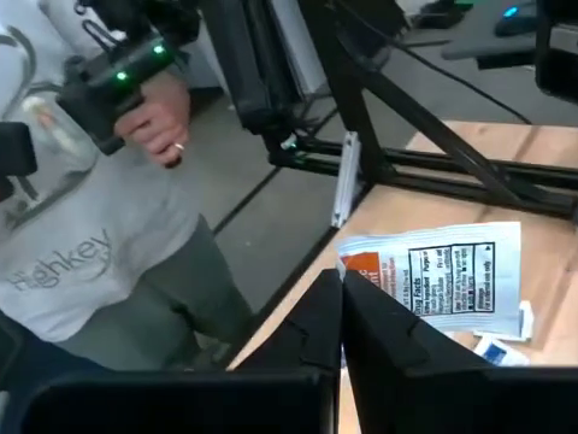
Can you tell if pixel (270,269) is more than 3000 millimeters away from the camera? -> no
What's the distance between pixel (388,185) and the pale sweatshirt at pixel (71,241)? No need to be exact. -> 544 millimeters
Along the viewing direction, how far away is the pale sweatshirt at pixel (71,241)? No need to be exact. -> 666 millimeters
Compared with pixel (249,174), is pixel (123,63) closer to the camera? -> yes
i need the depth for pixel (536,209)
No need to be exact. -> 484 millimeters
